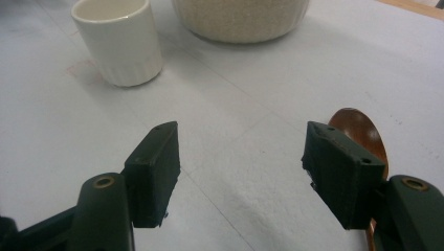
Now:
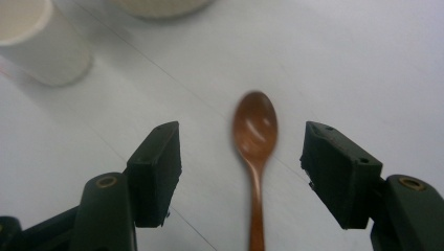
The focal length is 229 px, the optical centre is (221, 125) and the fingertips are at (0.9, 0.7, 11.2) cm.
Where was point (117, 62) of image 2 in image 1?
[187, 74]
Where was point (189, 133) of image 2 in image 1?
[257, 141]
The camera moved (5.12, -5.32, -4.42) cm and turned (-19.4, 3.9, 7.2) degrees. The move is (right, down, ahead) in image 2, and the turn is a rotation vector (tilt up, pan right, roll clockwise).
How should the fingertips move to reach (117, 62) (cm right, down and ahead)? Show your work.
Same point in image 1: (187, 74)
Lens distortion: small
With the camera's turn undone = (187, 74) rotated by (19.4, -3.9, -7.2) degrees = (152, -12)
Shift in y = -12 - 62 = -74 px
Pixels from centre = -12 - 125 = -137 px
Depth = (focal length * move down - pixels from centre * move ahead) / shift = (229 * (-5.32) - (-137) * (-4.42)) / (-74) = (-1218.28 - 605.54) / (-74) = -1823.82 / (-74) = 24.6 cm
Right of the camera = (x - centre x) * depth / focal length = (117 - 221) * 24.6 / 229 = -11.2 cm
Down from the camera = (y - centre y) * depth / focal length = (62 - 125) * 24.6 / 229 = -6.8 cm
Offset = (right, down, depth) - fingertips = (-11.2, -6.8, 24.6) - (0.9, 0.7, 11.2) = (-12.1, -7.5, 13.4) cm
If I closed now, would that point be between the fingertips? no
